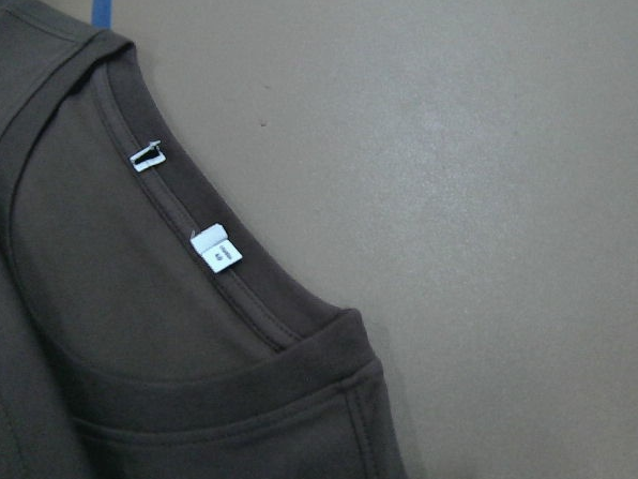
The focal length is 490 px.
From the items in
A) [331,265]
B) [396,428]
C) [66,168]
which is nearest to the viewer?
[396,428]

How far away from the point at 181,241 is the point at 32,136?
0.092m

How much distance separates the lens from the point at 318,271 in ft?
0.625

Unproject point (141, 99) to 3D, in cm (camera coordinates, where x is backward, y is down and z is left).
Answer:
(-23.1, -6.5, 8.2)

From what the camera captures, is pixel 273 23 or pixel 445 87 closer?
pixel 445 87

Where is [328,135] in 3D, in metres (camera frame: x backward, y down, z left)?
(-0.217, -0.045, -0.004)

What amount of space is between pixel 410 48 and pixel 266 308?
0.141 m

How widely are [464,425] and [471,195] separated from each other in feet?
0.291

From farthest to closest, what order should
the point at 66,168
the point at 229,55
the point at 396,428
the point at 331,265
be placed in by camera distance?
the point at 229,55 → the point at 66,168 → the point at 331,265 → the point at 396,428

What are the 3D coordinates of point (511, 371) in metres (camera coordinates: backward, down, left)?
(-0.170, 0.045, -0.066)

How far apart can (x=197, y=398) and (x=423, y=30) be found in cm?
19.3

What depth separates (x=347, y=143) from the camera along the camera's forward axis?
0.214m

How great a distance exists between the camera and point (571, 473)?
0.155 m

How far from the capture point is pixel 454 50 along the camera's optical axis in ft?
0.761

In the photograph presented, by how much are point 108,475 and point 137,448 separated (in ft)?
0.041

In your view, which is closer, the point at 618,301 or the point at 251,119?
the point at 618,301

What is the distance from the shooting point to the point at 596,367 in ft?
0.552

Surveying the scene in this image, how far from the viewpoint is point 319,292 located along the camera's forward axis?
187 millimetres

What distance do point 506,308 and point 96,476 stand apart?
15.3 cm

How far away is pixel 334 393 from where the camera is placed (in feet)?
0.555

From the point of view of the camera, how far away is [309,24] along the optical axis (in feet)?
0.805

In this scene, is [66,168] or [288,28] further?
[288,28]

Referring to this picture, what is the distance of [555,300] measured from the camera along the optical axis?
0.179 meters
